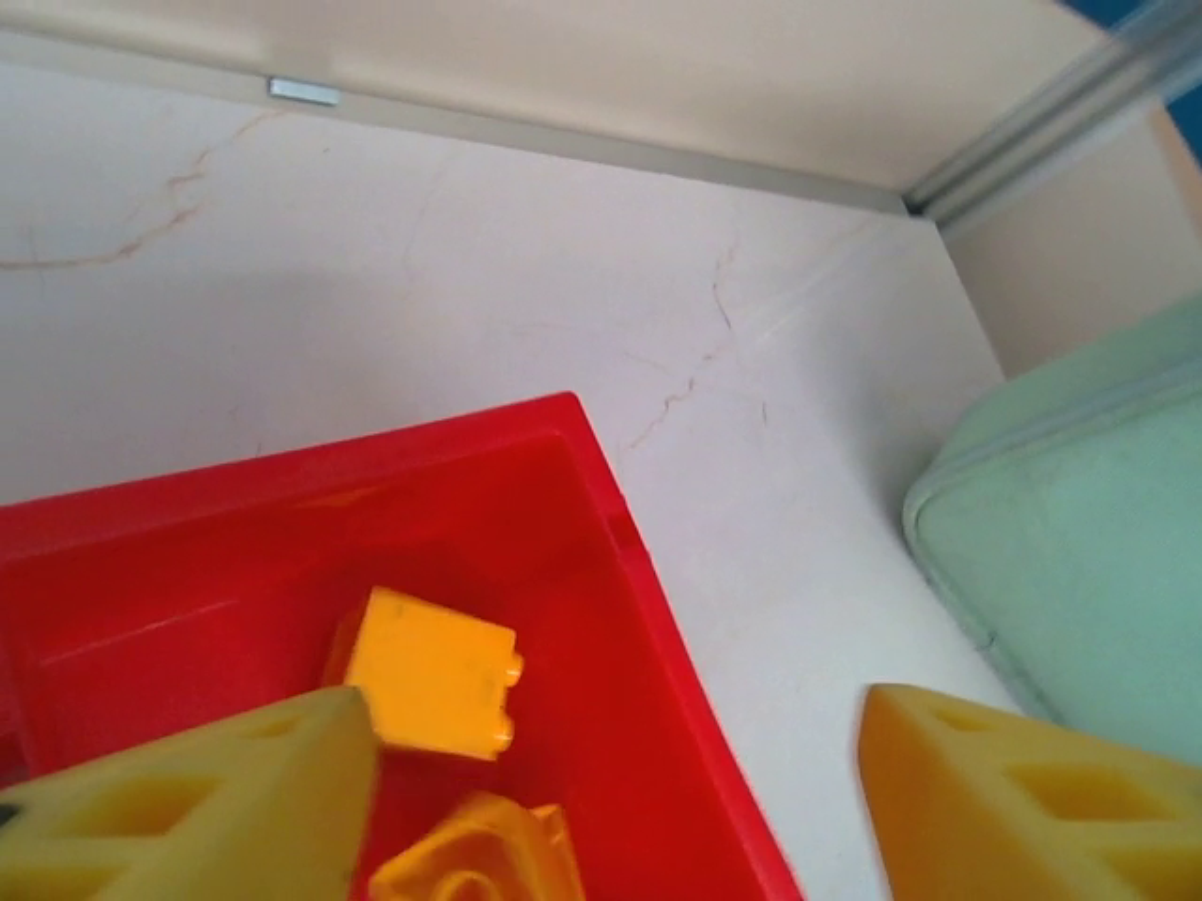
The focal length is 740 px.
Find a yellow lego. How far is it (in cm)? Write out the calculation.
Pixel: (432, 667)
Opposite edges: (406, 748), (447, 611)
Apparent span = √((447 − 406)² + (748 − 611)²) = 143 px
Actual span ≈ 3.2 cm
Distance = focal length × actual span / apparent span = 740 × 3.2 / 143 = 16.6 cm
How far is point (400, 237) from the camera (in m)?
0.262
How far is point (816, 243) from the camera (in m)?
0.420
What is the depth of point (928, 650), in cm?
33.6
